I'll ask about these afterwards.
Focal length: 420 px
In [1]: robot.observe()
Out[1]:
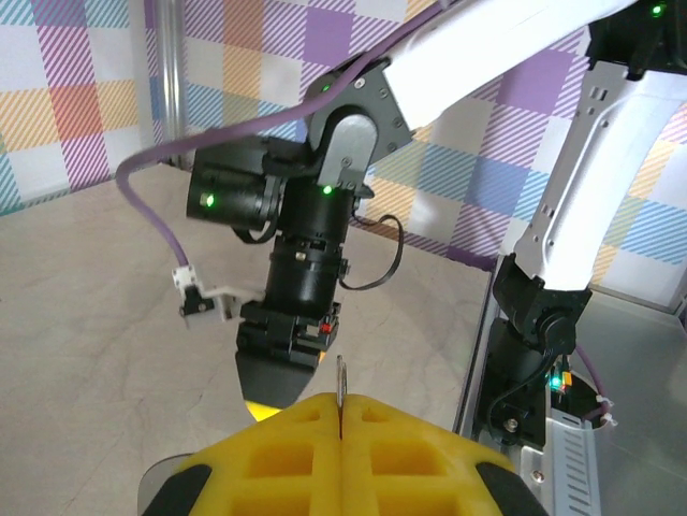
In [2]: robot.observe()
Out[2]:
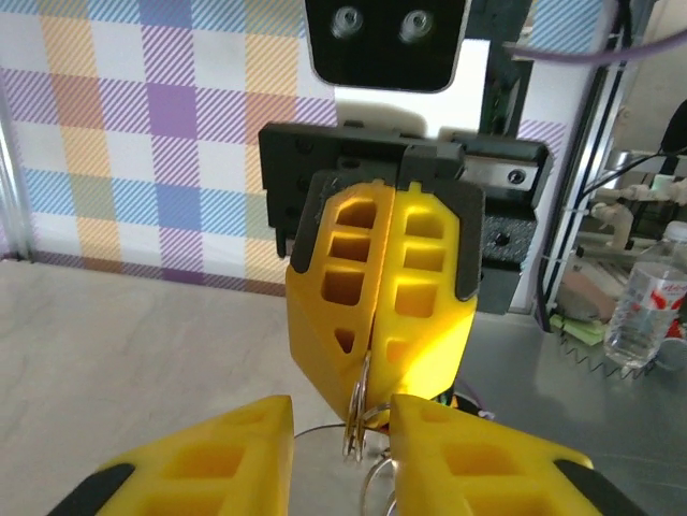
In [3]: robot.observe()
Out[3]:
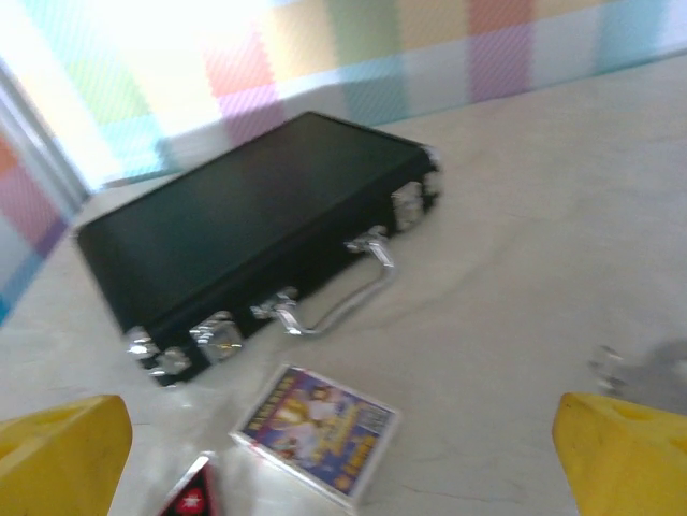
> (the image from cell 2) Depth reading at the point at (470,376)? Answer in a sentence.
The depth is 60.4 centimeters.
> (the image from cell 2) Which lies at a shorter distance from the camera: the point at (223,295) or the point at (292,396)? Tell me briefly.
the point at (292,396)
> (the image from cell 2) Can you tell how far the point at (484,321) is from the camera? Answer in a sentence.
It's about 74.7 centimeters away.
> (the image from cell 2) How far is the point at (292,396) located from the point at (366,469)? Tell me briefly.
Somewhere around 13.6 centimeters.
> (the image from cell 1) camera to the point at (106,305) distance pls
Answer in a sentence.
Its depth is about 50.4 centimeters.
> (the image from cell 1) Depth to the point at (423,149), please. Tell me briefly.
About 75.6 centimeters from the camera.
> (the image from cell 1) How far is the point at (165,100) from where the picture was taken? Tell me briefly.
Estimated at 89.1 centimeters.
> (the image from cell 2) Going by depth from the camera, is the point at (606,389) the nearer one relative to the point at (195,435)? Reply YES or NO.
NO
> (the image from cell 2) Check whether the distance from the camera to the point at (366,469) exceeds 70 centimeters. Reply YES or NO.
NO
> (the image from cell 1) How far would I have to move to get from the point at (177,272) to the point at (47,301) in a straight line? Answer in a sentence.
That's roughly 26.9 centimeters.
